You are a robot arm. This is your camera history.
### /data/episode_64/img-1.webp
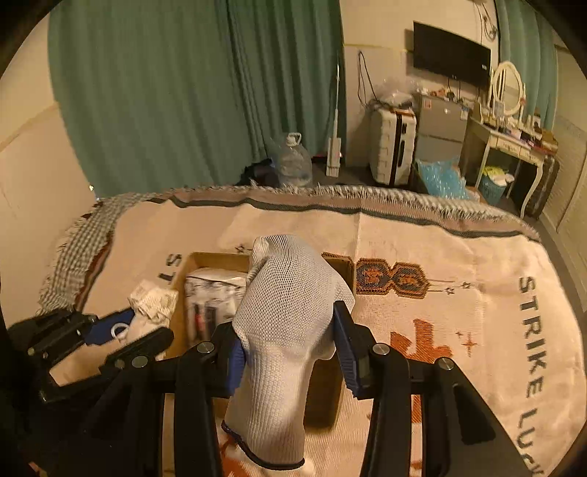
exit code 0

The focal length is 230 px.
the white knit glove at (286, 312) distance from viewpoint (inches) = 4.1
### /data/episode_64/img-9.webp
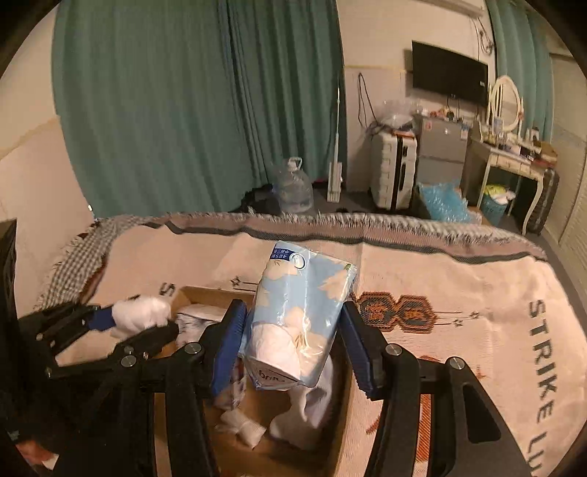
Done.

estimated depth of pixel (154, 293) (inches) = 15.2
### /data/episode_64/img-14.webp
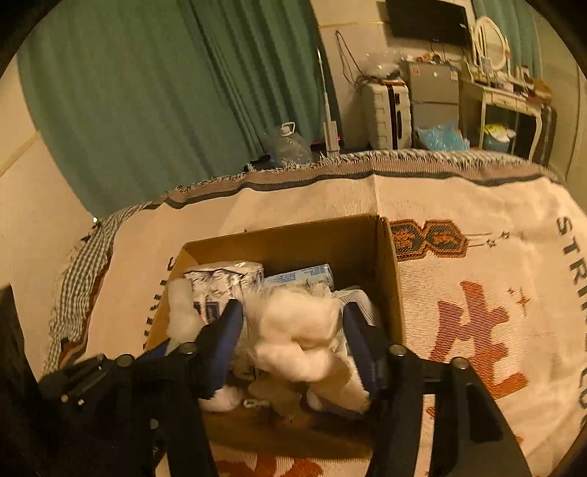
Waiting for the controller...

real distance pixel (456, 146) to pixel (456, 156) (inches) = 37.2
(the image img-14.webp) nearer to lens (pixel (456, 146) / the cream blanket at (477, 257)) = cream blanket at (477, 257)
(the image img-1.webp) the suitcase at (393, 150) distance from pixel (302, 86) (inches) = 36.9
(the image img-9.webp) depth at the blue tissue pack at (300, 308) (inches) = 4.3
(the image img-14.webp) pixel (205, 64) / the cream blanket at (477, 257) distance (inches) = 81.2
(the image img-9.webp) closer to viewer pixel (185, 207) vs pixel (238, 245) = pixel (238, 245)
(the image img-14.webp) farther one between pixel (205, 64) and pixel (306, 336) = pixel (205, 64)
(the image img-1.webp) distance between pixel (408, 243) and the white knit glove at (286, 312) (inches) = 13.8
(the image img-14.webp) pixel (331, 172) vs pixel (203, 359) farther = pixel (331, 172)
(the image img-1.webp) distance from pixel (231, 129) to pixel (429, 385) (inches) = 76.8
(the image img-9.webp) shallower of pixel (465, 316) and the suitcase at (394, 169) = pixel (465, 316)
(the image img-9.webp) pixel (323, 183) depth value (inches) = 81.9
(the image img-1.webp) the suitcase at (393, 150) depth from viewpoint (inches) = 55.0
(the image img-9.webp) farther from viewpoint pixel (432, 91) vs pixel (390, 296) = pixel (432, 91)
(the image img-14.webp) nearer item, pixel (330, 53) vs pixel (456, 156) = pixel (456, 156)
